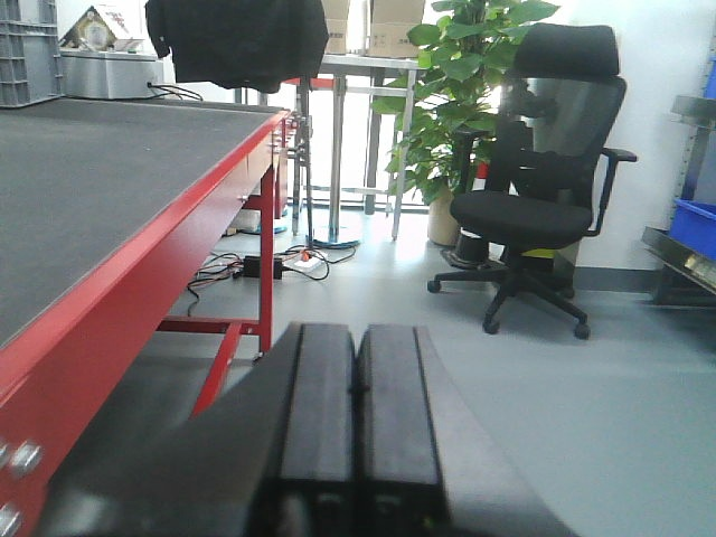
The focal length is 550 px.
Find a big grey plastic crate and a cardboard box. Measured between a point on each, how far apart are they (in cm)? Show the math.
Big grey plastic crate: pixel (30, 73), depth ~ 164.3 cm
Cardboard box: pixel (388, 38), depth ~ 279.9 cm
Difference in the image plane ~ 126.9 cm
Depth difference = 279.9 - 164.3 = 115.6 cm
Total distance = sqrt(difference in the image plane**2 + depth difference**2) = sqrt(126.9**2 + 115.6**2) = 171.7 cm
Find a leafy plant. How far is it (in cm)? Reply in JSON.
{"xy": [465, 55], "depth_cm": 270.3}
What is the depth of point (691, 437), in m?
1.59
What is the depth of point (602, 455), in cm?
149.7
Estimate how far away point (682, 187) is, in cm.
234.0
